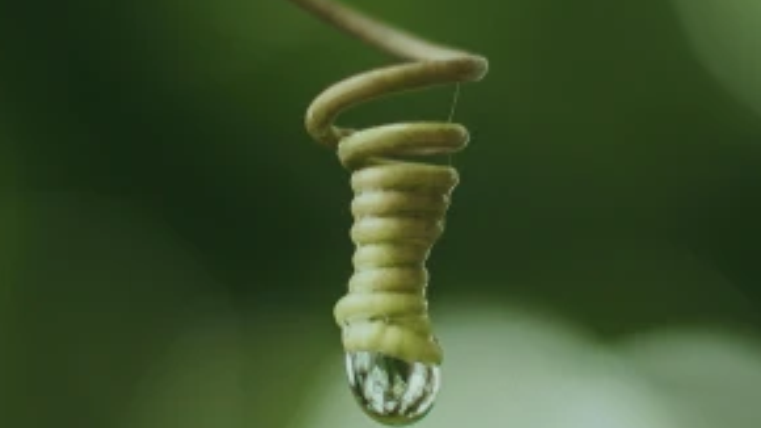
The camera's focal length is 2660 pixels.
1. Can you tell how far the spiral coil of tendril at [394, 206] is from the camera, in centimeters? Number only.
12
